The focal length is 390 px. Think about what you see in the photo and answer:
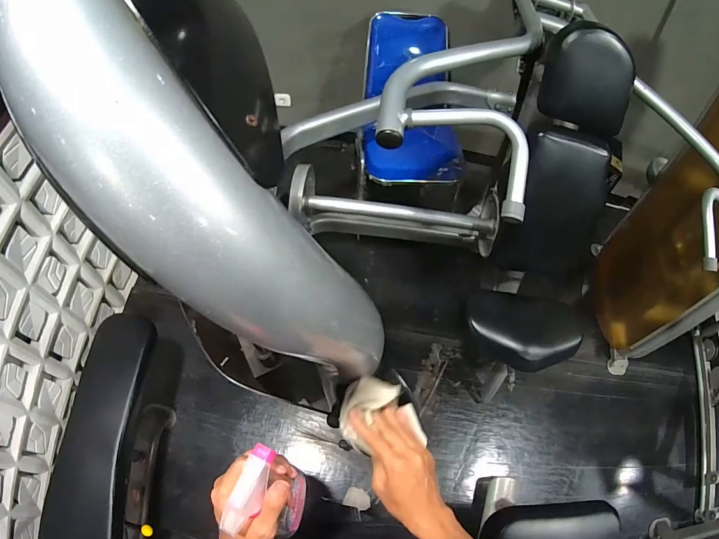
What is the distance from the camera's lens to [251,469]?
28.3 centimetres

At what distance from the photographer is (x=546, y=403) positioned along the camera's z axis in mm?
1447

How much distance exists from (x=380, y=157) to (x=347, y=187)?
511mm

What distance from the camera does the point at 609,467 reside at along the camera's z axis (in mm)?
1305

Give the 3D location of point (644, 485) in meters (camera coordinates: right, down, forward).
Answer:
(1.336, 0.946, 1.233)

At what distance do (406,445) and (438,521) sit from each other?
0.101m

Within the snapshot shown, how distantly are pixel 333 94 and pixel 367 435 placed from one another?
1.703 metres

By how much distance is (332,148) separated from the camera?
193.9cm

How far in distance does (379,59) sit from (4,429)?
1973 mm

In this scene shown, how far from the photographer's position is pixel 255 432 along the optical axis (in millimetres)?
1354

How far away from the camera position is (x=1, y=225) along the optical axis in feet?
2.667

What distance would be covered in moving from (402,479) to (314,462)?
40.83 inches

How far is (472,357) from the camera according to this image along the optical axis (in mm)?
1606

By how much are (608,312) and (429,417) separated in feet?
3.189

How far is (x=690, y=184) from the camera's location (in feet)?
3.855

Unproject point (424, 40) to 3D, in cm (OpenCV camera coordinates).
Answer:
(27.3, -93.3, 138.0)

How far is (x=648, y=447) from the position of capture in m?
1.324

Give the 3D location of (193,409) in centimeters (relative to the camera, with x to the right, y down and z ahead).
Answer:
(-64.8, 54.1, 135.9)
